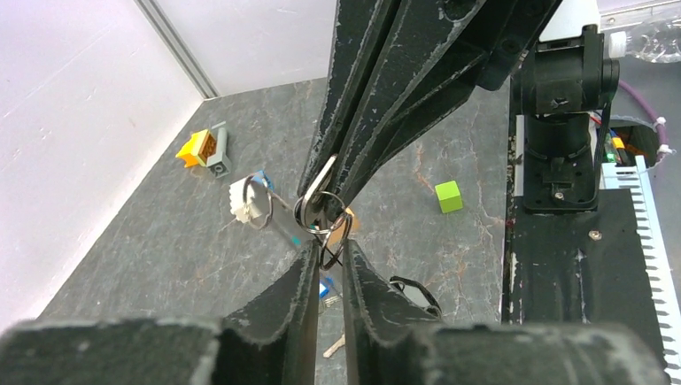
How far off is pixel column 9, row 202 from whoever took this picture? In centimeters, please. 61.2
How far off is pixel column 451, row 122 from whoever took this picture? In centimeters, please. 57.0
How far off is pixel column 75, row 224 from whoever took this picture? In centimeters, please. 70.1
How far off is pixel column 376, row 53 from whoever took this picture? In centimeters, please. 11.1
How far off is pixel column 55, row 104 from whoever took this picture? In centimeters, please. 67.6
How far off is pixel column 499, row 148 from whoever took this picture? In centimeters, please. 50.3
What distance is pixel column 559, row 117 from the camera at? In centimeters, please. 40.7
